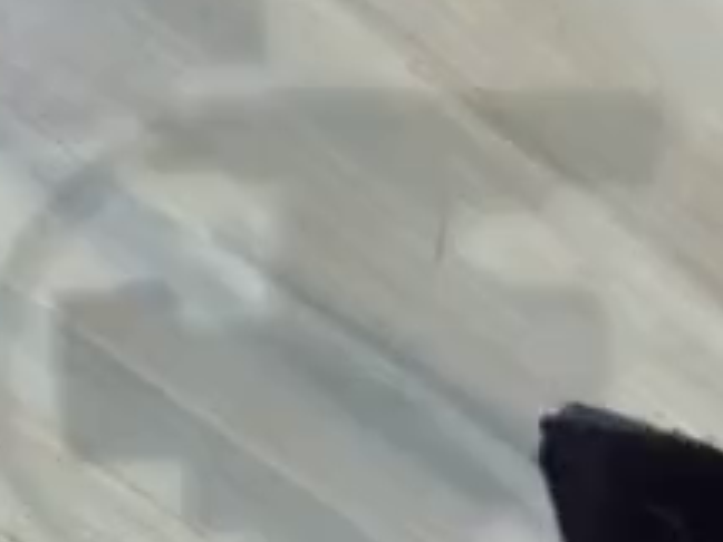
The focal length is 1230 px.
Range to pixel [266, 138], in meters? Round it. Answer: I'd estimate 0.42 meters.
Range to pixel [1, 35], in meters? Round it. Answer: I'd estimate 0.41 meters.
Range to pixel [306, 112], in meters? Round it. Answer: I'd estimate 0.42 meters.
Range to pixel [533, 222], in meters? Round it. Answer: I'd estimate 0.44 meters.
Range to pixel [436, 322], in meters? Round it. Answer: I'd estimate 0.44 meters.
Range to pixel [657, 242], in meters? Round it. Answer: I'd estimate 0.45 meters.
